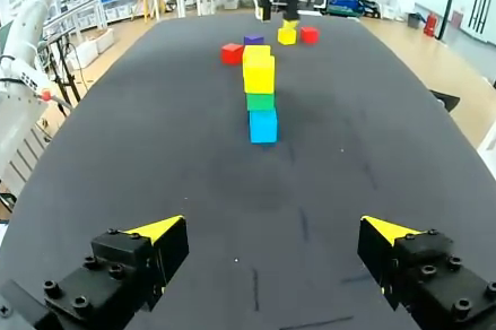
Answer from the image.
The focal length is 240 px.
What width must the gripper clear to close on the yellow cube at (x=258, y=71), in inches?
Just about 1.2 in.
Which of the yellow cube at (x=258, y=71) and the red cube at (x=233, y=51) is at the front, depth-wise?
The yellow cube, I think.
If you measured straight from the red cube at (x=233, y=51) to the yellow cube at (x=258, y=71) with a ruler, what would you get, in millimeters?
approx 207 mm
